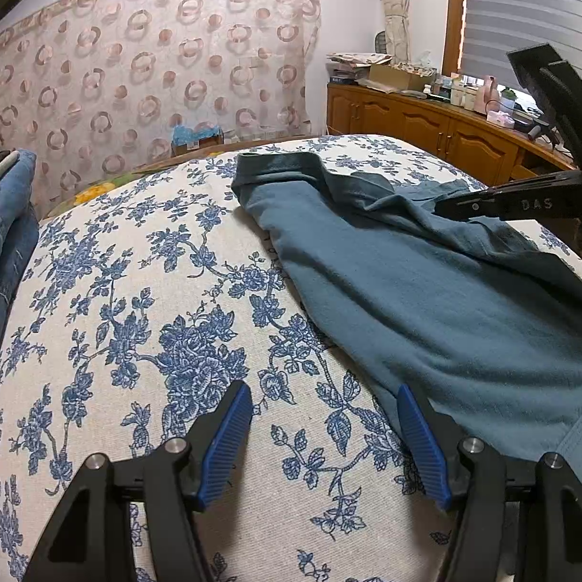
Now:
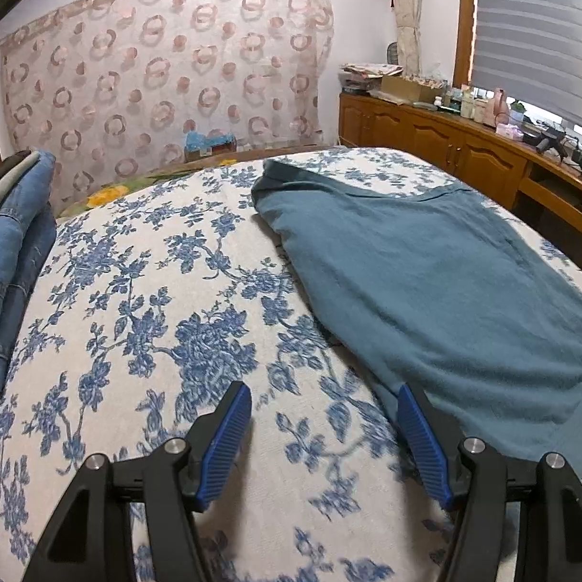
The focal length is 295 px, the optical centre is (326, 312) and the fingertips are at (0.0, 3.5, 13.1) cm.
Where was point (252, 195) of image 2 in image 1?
[237, 190]
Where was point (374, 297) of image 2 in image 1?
[370, 296]
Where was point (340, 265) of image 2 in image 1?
[332, 261]
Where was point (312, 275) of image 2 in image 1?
[303, 272]
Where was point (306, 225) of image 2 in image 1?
[294, 219]
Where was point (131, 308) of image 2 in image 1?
[113, 313]
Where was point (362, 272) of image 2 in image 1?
[356, 267]
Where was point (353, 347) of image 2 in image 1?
[350, 349]
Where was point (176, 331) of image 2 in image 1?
[160, 336]
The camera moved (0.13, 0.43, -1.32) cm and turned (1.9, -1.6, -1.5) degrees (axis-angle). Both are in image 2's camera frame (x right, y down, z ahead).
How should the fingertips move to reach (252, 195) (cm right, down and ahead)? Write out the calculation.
In image 1: (237, 190)
Lens distortion: too large to triangulate
Depth ≈ 22.8 cm
Right of the camera ≈ -6.2 cm
Down from the camera ≈ -9.7 cm
Offset = (right, down, depth) − fingertips = (-6.2, -9.7, 22.8) − (0.0, 3.5, 13.1) = (-6.2, -13.2, 9.7) cm
Between the fingers? no
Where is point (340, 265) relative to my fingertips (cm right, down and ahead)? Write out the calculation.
In image 1: (332, 261)
Lens distortion: small
With the camera's turn undone = (332, 261) rotated by (-1.9, 1.6, 1.5) degrees = (341, 271)
Disparity in y = 271 − 265 = 6 px, too small to triangulate
Depth ≈ 17.2 cm
Right of the camera = (x − centre x) × depth ÷ focal length = (340 − 326) × 17.2 ÷ 295 = 0.8 cm
Down from the camera = (y − centre y) × depth ÷ focal length = (265 − 312) × 17.2 ÷ 295 = -2.7 cm
Offset = (right, down, depth) − fingertips = (0.8, -2.7, 17.2) − (0.0, 3.5, 13.1) = (0.8, -6.2, 4.1) cm
Between the fingers? no
